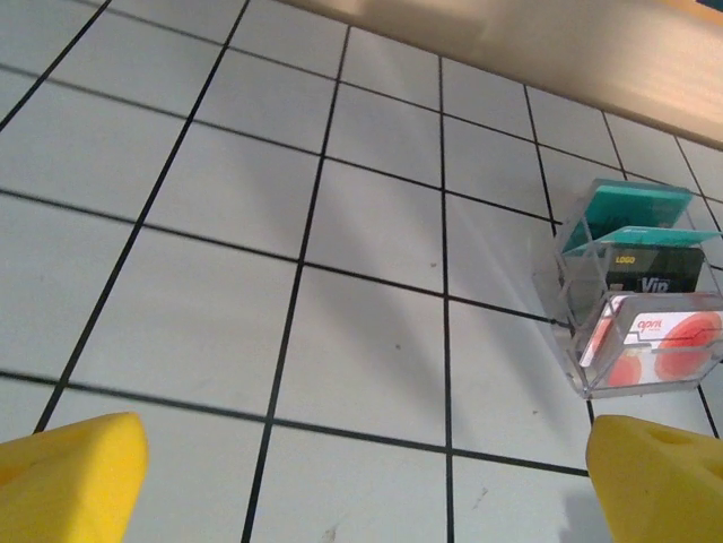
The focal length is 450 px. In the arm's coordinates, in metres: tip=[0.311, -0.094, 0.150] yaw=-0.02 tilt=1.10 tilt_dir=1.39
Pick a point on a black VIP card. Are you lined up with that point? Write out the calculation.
Black VIP card: at (641, 268)
Going straight down, the gripper lands at: (270, 515)
Offset right in the picture ≈ 0.219 m
Offset up in the picture ≈ 0.148 m
Picture right, in the arm's axes = (cos(yaw), sin(yaw)) = (cos(-0.02), sin(-0.02)) = (1.000, -0.020)
Picture up, in the arm's axes = (-sin(yaw), cos(yaw)) = (0.020, 1.000)
Move = offset right · picture right + offset up · picture up = 0.219 · (1.000, -0.020) + 0.148 · (0.020, 1.000) = (0.222, 0.144) m
New position = tip + move = (0.311, -0.094) + (0.222, 0.144) = (0.533, 0.050) m
Length of the move = √(0.222² + 0.144²) = 0.265 m
Lined up (within 0.02 m)? 0.265 ≥ 0.02, so no
